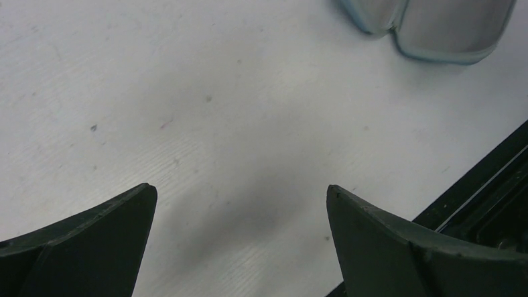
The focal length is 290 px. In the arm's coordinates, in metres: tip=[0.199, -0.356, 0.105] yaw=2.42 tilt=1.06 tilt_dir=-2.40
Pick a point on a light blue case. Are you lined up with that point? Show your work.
Light blue case: at (446, 25)
Going straight down, the gripper lands at: (222, 194)
Gap right in the image ~ 0.200 m
Gap up in the image ~ 0.156 m
Image right, in the arm's axes = (cos(yaw), sin(yaw)) = (cos(2.42), sin(2.42)) = (-0.751, 0.661)
Image up, in the arm's axes = (-sin(yaw), cos(yaw)) = (-0.661, -0.751)
Move = gap right * image right + gap up * image up = 0.200 * (-0.751, 0.661) + 0.156 * (-0.661, -0.751) = (-0.253, 0.015) m
Target = tip + move = (0.199, -0.356) + (-0.253, 0.015) = (-0.054, -0.341) m
Distance to move = sqrt((-0.253)**2 + 0.015**2) = 0.253 m
Lined up (within 0.02 m)? 0.253 >= 0.02, so no
